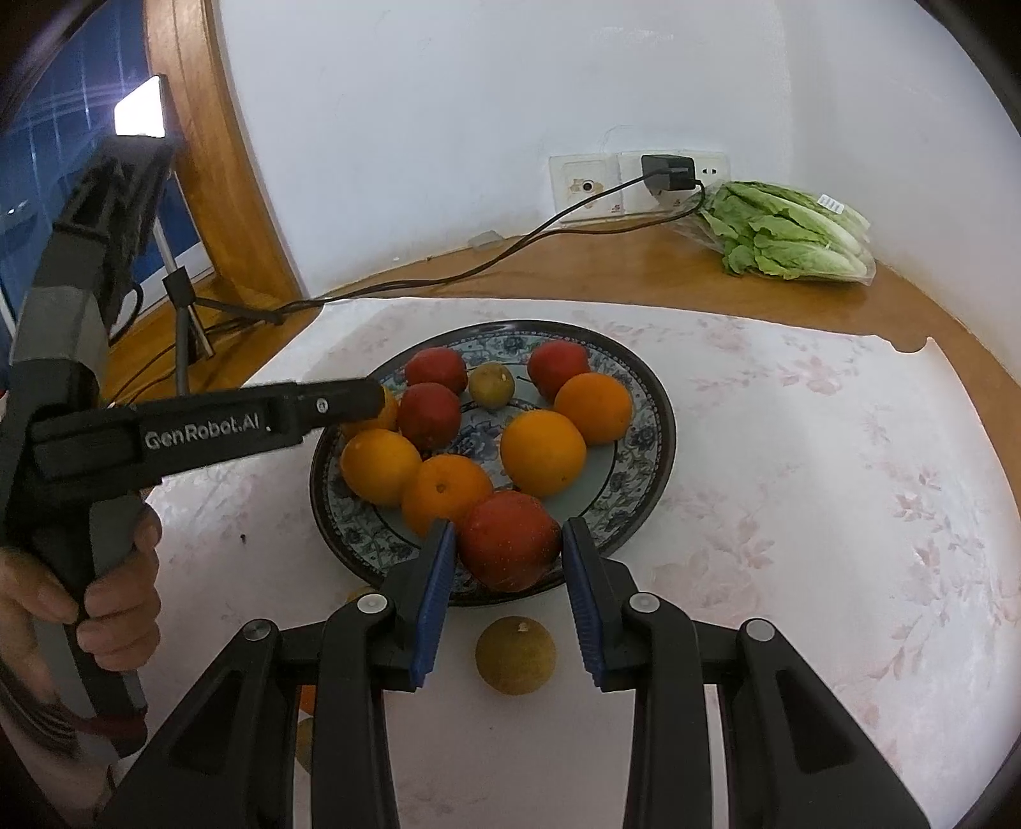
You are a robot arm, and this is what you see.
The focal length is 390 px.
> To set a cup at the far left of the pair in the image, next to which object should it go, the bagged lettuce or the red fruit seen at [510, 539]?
the red fruit
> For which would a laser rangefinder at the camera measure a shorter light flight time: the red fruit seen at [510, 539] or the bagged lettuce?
the red fruit
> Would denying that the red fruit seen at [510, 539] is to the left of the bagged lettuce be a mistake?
yes
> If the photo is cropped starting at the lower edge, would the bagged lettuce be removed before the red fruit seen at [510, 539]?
no
